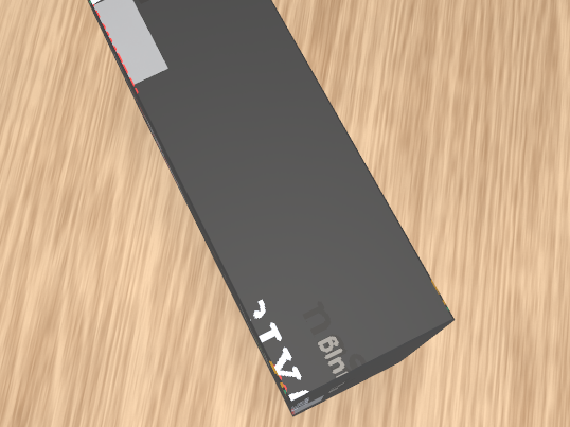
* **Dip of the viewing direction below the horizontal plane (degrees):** 71
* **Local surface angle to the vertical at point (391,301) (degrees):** 90
